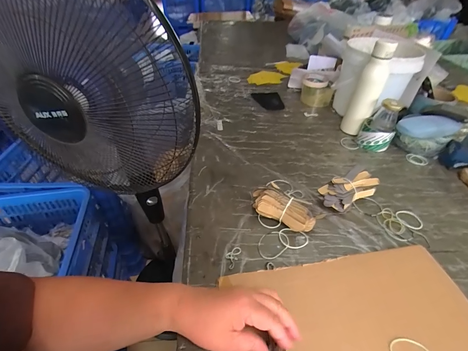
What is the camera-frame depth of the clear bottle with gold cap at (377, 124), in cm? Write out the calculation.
Opposite edges: (393, 99), (367, 150)
Physical span across the line of sight ~ 15.3 cm
Span in pixels = sqrt((393 - 367)**2 + (150 - 99)**2) = 57 px
Focal length ~ 250 px
Depth = focal length * physical span / span in pixels = 250 * 15.3 / 57 = 67.1 cm
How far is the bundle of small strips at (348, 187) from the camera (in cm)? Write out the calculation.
Opposite edges: (326, 206), (377, 177)
Physical span across the line of sight ~ 12.3 cm
Span in pixels = sqrt((377 - 326)**2 + (206 - 177)**2) = 59 px
Depth = focal length * physical span / span in pixels = 250 * 12.3 / 59 = 52.1 cm
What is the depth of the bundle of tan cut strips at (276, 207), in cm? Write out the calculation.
Opposite edges: (253, 195), (314, 224)
Physical span across the line of sight ~ 12.9 cm
Span in pixels = sqrt((314 - 253)**2 + (224 - 195)**2) = 68 px
Depth = focal length * physical span / span in pixels = 250 * 12.9 / 68 = 47.4 cm
